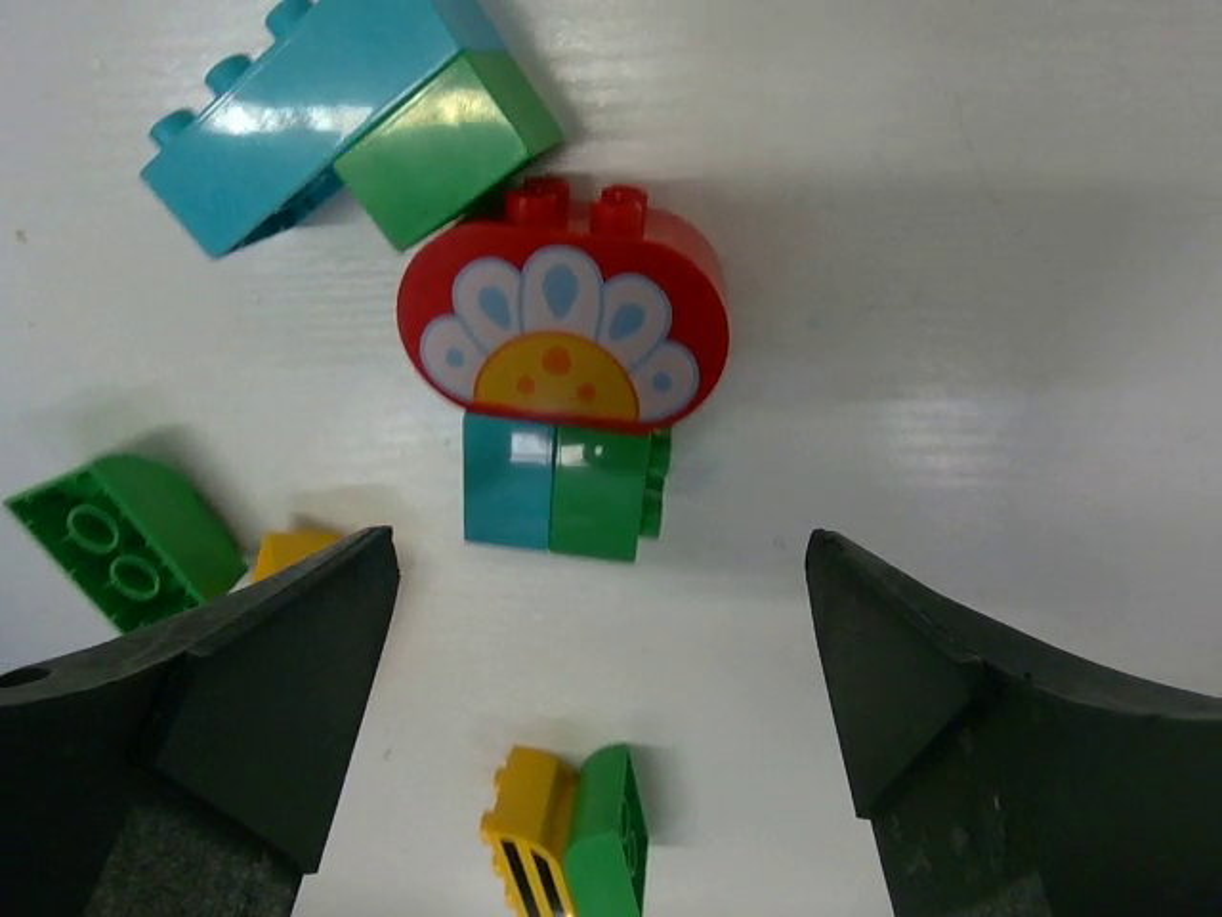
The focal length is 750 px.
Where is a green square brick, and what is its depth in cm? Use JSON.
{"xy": [478, 125], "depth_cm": 12.7}
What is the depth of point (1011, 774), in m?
0.07
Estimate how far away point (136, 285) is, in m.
0.18
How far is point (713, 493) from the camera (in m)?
0.19
